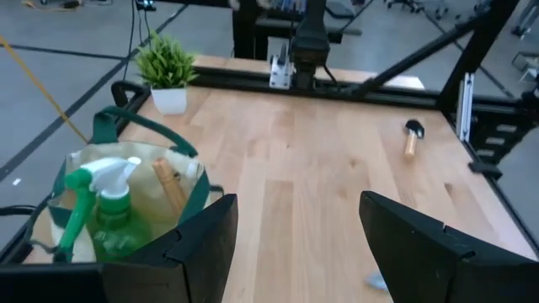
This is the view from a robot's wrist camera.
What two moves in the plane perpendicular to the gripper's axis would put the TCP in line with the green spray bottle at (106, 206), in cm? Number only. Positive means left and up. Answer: +18.2, -9.2
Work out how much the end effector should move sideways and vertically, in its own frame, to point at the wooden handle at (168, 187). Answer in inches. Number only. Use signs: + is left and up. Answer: +5.0, -3.3
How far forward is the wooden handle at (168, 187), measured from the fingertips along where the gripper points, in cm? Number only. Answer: 17.9
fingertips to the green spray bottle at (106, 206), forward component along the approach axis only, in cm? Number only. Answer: 14.9
